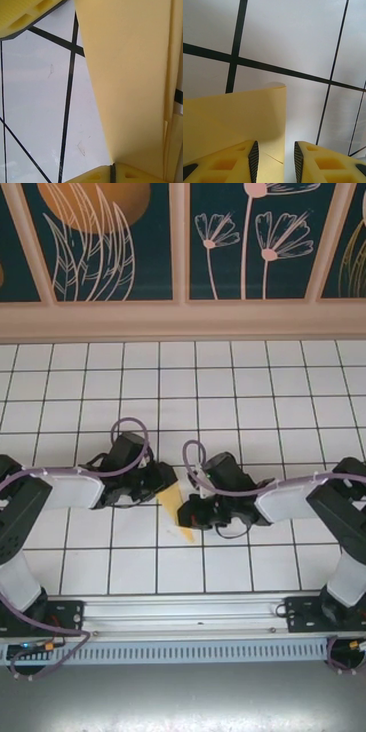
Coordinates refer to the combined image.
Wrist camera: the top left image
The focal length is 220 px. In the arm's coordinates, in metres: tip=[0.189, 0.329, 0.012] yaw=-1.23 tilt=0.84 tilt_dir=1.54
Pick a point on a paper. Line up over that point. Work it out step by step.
Paper: at (125, 74)
Spot straight below the gripper: (120, 173)
Gap right in the image ≈ 0.008 m
Gap up in the image ≈ 0.045 m
Image right, in the arm's axes = (cos(yaw), sin(yaw)) = (cos(-1.23), sin(-1.23)) = (0.334, -0.942)
Image up, in the arm's axes = (-sin(yaw), cos(yaw)) = (0.942, 0.334)
Move = gap right × image right + gap up × image up = 0.008 × (0.334, -0.942) + 0.045 × (0.942, 0.334) = (0.045, 0.007) m
Target = tip + move = (0.189, 0.329) + (0.045, 0.007) = (0.234, 0.336) m
Distance to move = √(0.045² + 0.007²) = 0.046 m
Already lined up (within 0.02 m)? 0.046 ≥ 0.02, so no
